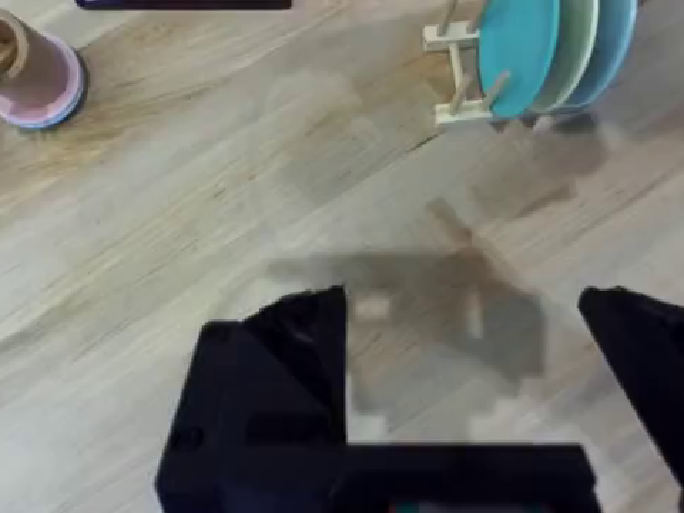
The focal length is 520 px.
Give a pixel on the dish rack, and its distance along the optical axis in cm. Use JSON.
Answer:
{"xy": [462, 79], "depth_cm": 42.7}

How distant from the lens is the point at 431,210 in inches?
16.77

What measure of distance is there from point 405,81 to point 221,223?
19.5cm

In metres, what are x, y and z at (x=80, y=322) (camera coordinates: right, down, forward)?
(-0.211, 0.054, 0.421)

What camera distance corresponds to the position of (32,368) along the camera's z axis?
41.7cm

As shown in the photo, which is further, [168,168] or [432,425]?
[168,168]

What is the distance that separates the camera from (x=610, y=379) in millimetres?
407

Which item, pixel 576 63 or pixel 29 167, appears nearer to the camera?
pixel 576 63

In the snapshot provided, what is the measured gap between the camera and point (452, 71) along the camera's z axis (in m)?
0.44

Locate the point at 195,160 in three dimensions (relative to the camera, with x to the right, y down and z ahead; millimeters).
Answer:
(-122, -80, 435)

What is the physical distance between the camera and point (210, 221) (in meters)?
0.43

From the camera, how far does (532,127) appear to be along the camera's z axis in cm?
43.3

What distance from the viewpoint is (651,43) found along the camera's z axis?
0.44 metres

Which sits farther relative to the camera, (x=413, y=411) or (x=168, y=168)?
(x=168, y=168)

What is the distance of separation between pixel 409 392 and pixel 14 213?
14.01 inches

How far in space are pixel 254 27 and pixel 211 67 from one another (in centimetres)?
5.1

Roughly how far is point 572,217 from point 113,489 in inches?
16.72

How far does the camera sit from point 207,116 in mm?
440
